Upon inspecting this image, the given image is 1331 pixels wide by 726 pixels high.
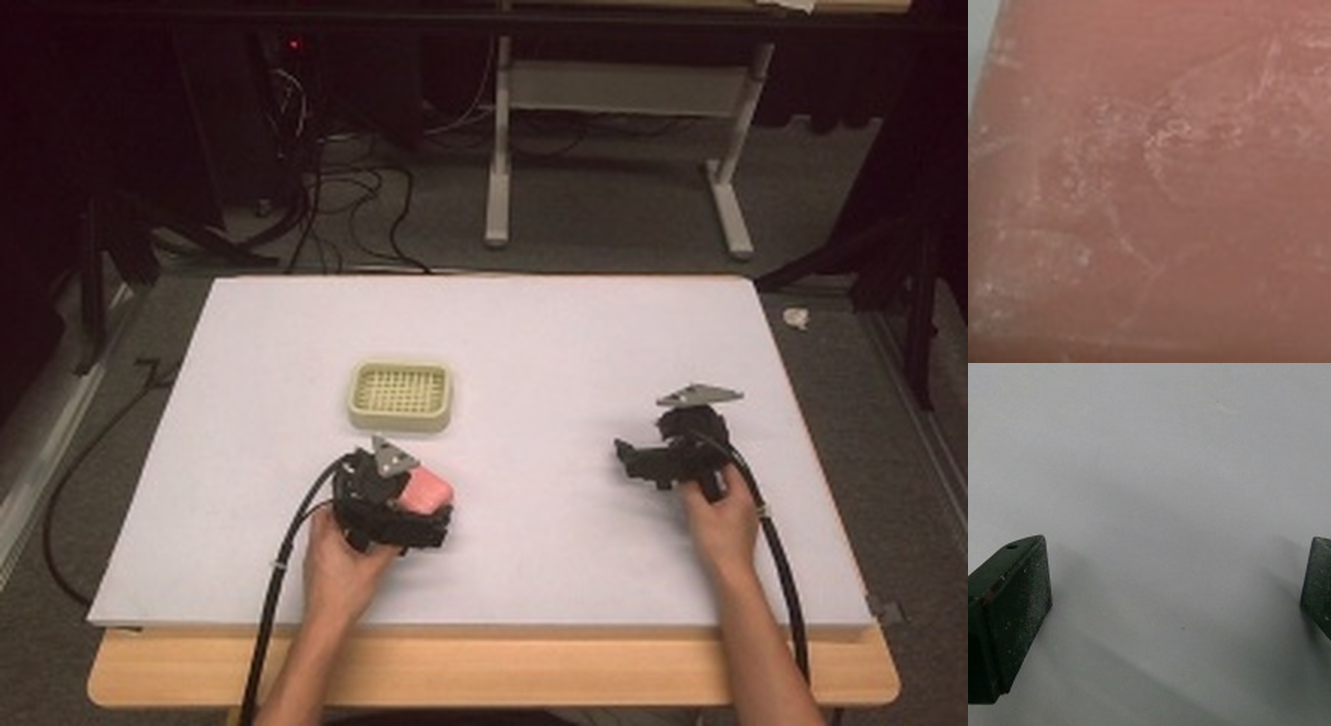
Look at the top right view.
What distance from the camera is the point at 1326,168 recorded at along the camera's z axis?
69mm

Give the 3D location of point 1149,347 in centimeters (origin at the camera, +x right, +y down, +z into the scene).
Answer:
(0.0, 1.5, 6.6)

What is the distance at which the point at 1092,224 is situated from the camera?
0.070m

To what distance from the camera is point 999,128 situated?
7.5 centimetres

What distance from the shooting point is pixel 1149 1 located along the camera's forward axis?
0.078 meters

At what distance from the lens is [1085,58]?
7.6 cm

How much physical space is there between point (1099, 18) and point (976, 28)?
0.048 meters

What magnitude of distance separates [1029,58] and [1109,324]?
2.9cm

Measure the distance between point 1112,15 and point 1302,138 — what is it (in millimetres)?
24

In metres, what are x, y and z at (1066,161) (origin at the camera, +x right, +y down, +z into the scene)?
(-0.008, -0.002, 0.072)

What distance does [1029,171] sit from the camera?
0.073 metres

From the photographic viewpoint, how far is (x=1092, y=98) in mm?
74

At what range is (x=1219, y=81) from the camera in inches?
2.89

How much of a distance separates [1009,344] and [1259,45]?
0.038 meters

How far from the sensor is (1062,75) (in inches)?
2.98

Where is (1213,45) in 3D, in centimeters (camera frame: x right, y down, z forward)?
(0.7, -1.4, 7.5)
